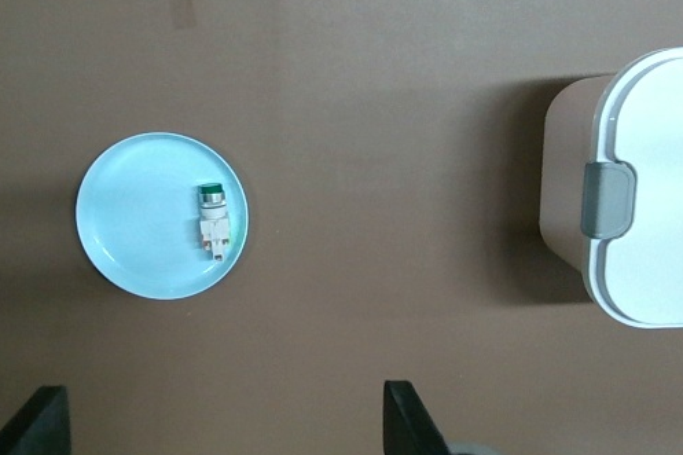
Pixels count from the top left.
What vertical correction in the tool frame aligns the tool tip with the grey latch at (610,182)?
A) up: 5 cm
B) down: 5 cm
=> A
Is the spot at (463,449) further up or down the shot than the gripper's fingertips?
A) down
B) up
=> A
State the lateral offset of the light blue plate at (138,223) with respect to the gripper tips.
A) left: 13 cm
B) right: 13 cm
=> A
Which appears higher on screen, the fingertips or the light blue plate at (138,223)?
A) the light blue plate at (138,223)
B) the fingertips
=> A
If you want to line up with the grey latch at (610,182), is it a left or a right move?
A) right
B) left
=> A
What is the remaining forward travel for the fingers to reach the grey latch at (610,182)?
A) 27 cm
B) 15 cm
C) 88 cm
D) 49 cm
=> A
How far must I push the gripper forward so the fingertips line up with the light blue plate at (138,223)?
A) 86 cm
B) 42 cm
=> B
